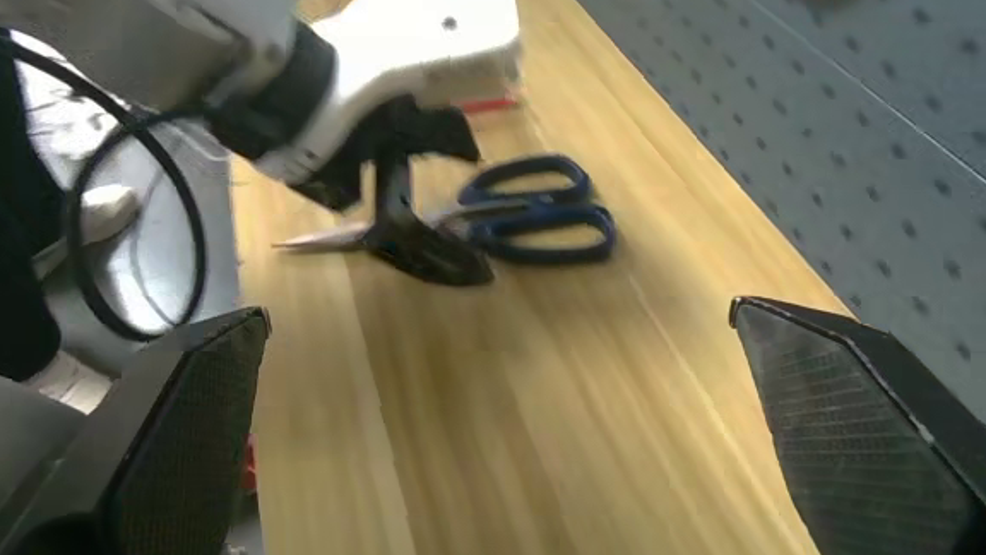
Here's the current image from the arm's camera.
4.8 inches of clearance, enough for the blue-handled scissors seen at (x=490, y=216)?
Yes
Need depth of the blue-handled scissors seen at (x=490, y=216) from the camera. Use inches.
15.2
